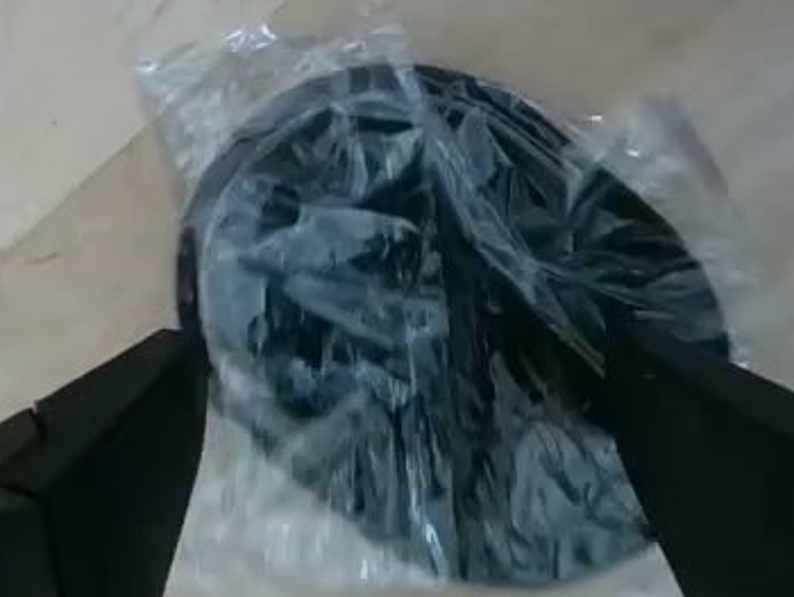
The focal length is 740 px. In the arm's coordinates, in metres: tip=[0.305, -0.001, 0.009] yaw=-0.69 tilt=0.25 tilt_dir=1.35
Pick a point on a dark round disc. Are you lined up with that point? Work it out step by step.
Dark round disc: pixel (443, 332)
Going straight down, the gripper lands at: (403, 341)
Gap right in the picture ≈ 0.006 m
Gap up in the picture ≈ 0.001 m
Picture right, in the arm's axes = (cos(yaw), sin(yaw)) = (cos(-0.69), sin(-0.69)) = (0.771, -0.637)
Picture up, in the arm's axes = (-sin(yaw), cos(yaw)) = (0.637, 0.771)
Move = gap right * picture right + gap up * picture up = 0.006 * (0.771, -0.637) + 0.001 * (0.637, 0.771) = (0.005, -0.003) m
New position = tip + move = (0.305, -0.001) + (0.005, -0.003) = (0.310, -0.004) m
Length of the move = sqrt(0.005^2 + (-0.003)^2) = 0.006 m
Lined up (within 0.02 m)? 0.006 < 0.02, so yes
